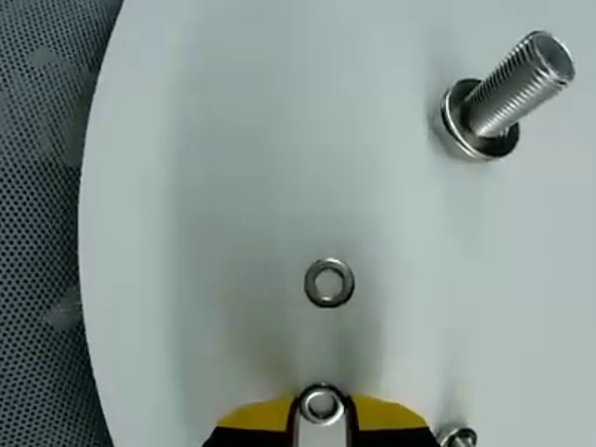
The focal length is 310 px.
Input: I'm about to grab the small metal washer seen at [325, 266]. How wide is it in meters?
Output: 0.019 m
